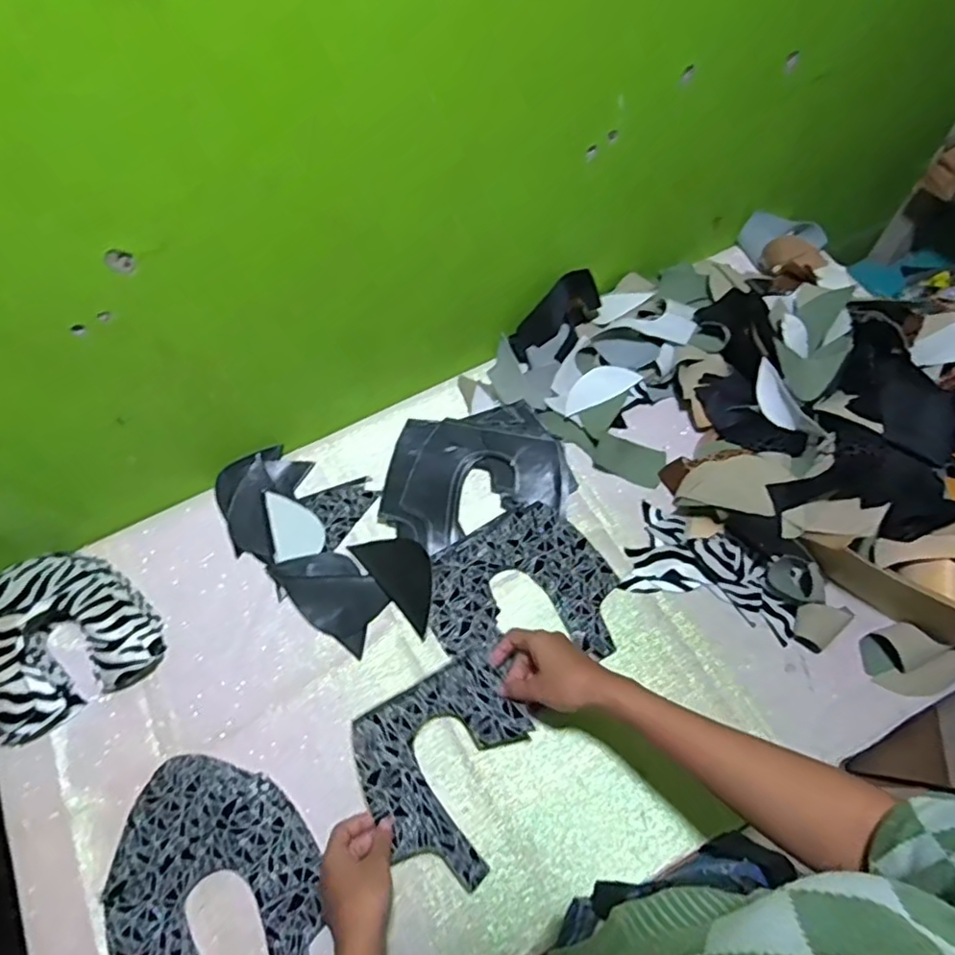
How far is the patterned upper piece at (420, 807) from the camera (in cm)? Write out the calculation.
Edges: (367, 711), (475, 890)
Real size: about 20.1 cm
Size in the image = sqrt((475 - 367)^2 + (890 - 711)^2) = 209 px
Focal length: about 630 px
Distance from the camera = focal length * real size / size in the image = 630 * 20.1 / 209 = 60.6 cm
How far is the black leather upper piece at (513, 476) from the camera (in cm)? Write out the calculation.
Edges: (378, 512), (563, 449)
Real size: about 23.5 cm
Size in the image = sqrt((563 - 378)^2 + (512 - 449)^2) = 195 px
Distance from the camera = focal length * real size / size in the image = 630 * 23.5 / 195 = 75.9 cm
